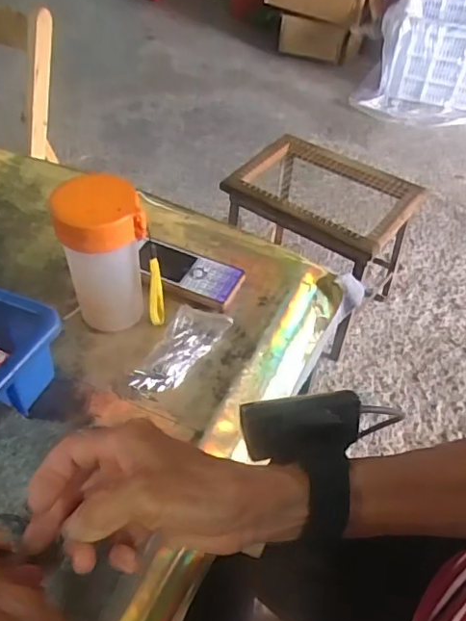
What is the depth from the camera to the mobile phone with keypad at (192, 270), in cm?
55.8
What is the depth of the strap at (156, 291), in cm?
49.8
